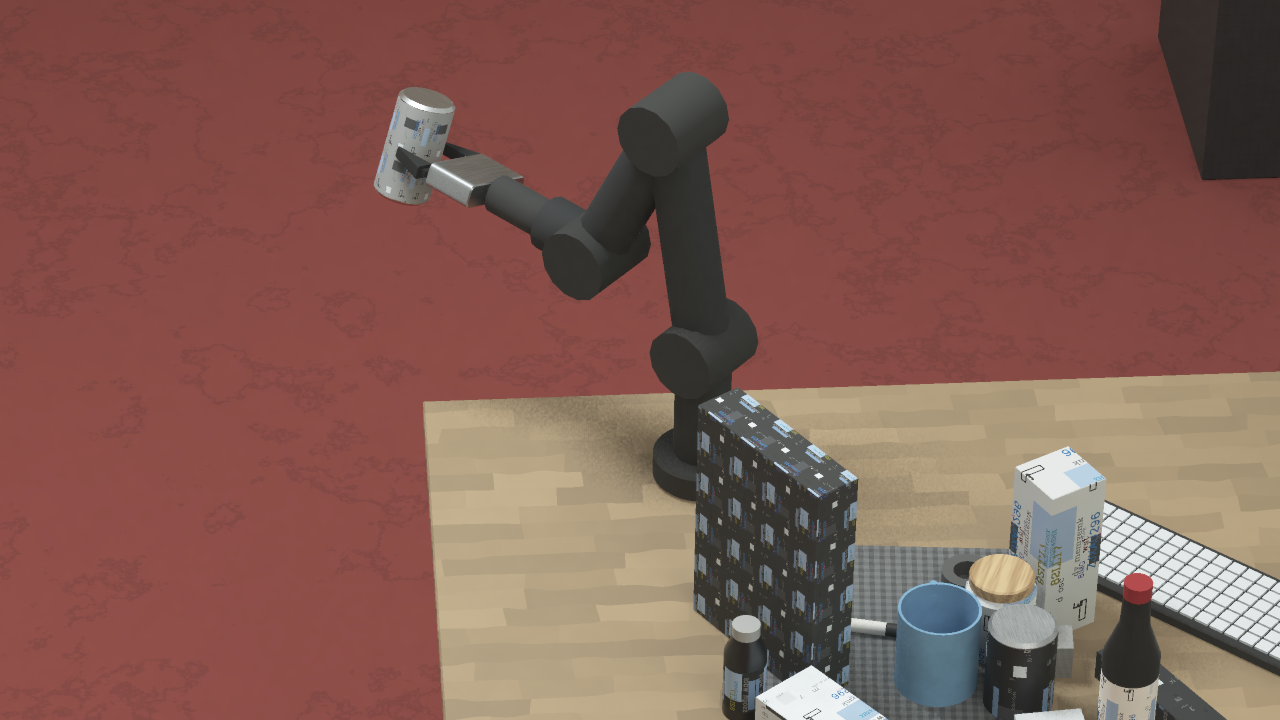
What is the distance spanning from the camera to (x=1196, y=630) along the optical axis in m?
5.191

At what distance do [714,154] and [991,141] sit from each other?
0.415 m

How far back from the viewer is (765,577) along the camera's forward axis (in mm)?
5078

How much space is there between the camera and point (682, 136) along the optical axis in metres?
5.130

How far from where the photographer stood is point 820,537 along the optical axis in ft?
16.311

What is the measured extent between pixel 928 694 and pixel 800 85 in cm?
232.0

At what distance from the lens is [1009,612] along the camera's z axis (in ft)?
16.580

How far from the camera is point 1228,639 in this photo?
517.4cm

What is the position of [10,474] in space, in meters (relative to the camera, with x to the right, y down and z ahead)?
(-0.847, 0.154, 6.469)

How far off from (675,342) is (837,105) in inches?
79.06

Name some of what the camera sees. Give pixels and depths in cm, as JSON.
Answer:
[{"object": "box", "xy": [774, 536], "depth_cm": 503.4}]

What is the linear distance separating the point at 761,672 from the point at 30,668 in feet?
4.677

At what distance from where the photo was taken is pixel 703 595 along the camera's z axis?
17.049ft

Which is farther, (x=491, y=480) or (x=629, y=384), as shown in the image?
(x=629, y=384)

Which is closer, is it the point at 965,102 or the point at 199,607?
the point at 199,607

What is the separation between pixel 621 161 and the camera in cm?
521.5

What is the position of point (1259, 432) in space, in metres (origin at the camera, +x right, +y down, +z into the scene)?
(0.709, 0.083, 5.500)

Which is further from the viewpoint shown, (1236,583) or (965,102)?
(965,102)
